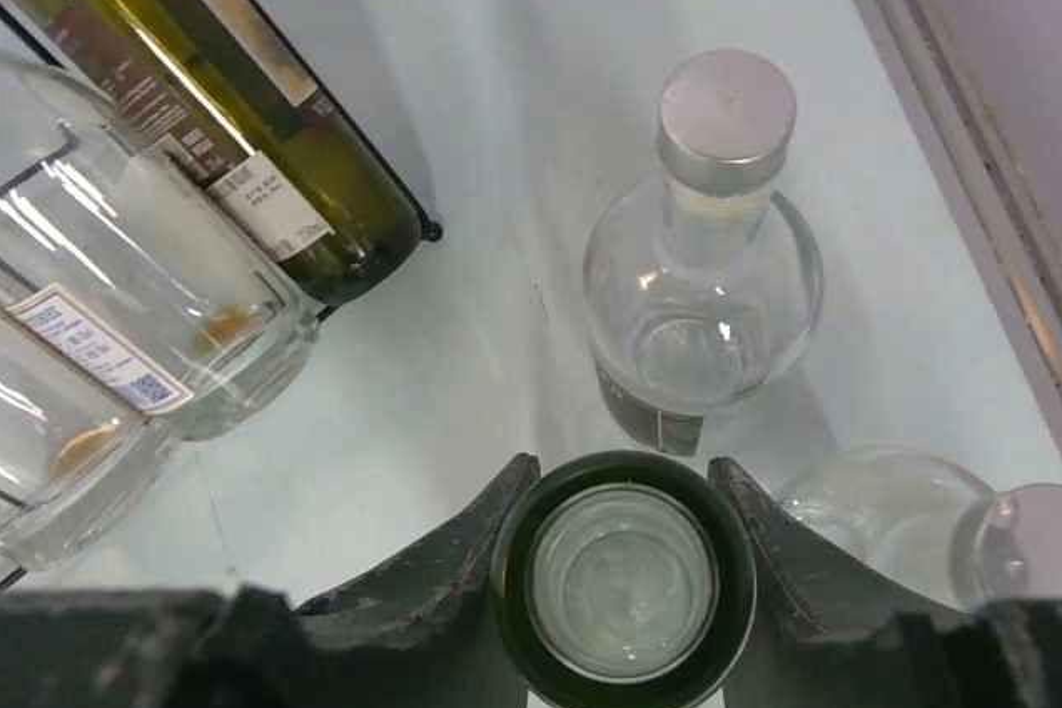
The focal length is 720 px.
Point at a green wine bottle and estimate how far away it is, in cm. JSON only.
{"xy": [177, 45], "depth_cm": 29.8}
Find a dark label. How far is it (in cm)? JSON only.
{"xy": [665, 429], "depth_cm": 30.2}
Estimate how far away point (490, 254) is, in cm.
42.0
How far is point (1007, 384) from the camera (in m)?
0.389
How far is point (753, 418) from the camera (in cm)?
38.7
